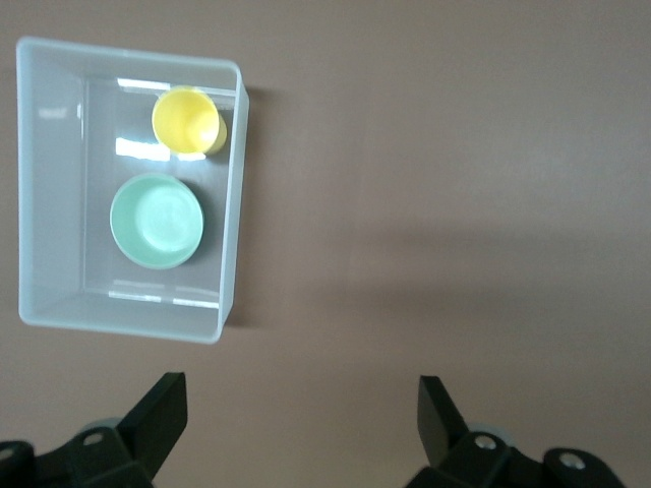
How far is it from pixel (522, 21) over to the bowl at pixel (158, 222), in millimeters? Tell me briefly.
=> The estimated distance from the bowl at pixel (158, 222) to pixel (522, 21) is 561 mm.
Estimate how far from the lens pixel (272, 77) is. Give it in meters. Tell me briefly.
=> From the lens, pixel (272, 77) is about 0.524 m away.
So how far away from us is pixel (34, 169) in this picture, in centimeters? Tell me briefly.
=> From the viewpoint of this photo, pixel (34, 169) is 47.2 cm away.
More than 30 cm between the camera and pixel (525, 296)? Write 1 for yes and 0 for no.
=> 1
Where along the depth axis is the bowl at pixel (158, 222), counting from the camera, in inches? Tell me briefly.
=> The camera is separated from the bowl at pixel (158, 222) by 21.7 in.
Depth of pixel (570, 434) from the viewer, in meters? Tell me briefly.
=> The camera sees pixel (570, 434) at a depth of 0.603 m.
